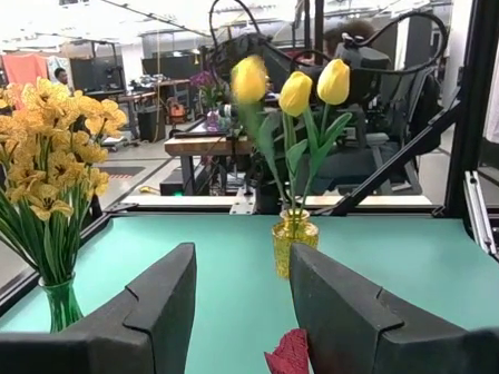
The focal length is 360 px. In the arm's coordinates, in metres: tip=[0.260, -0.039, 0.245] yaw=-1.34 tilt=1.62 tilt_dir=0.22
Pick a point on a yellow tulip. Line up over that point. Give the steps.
Yellow tulip: at (334, 80)
Where the gripper would land: below the picture
Offset right in the picture ~ 0.131 m
Offset up in the picture ~ 0.336 m
Picture right, in the arm's axes = (cos(yaw), sin(yaw)) = (cos(-1.34), sin(-1.34)) = (0.229, -0.973)
Picture up, in the arm's axes = (-sin(yaw), cos(yaw)) = (0.973, 0.229)
Move = offset right * picture right + offset up * picture up = 0.131 * (0.229, -0.973) + 0.336 * (0.973, 0.229) = (0.357, -0.051) m
New position = tip + move = (0.260, -0.039) + (0.357, -0.051) = (0.617, -0.090) m
Length of the move = sqrt(0.357**2 + (-0.051)**2) = 0.361 m
Lined up before moving (within 0.02 m)? 0.361 >= 0.02, so no
